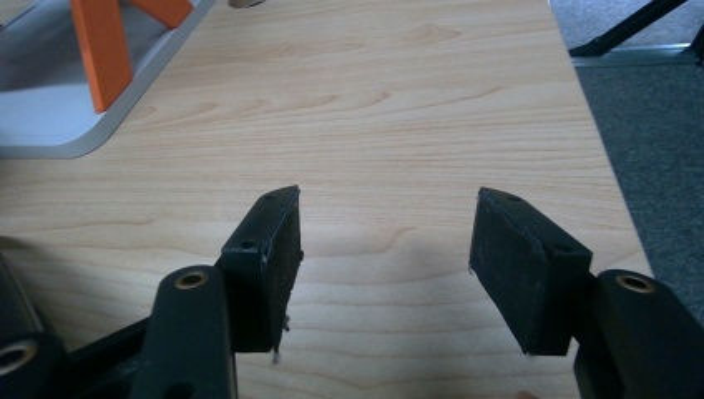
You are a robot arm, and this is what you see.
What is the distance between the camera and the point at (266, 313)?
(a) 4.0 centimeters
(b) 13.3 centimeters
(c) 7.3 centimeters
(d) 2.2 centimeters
(c) 7.3 centimeters

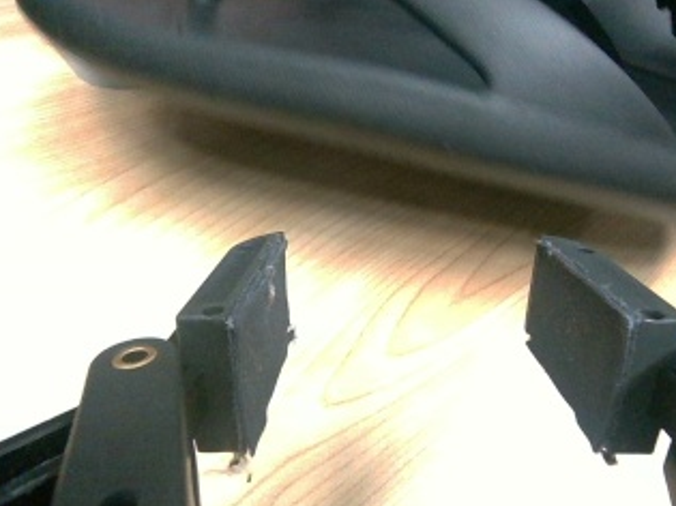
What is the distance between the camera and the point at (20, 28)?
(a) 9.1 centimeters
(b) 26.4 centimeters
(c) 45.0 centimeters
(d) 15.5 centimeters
(b) 26.4 centimeters

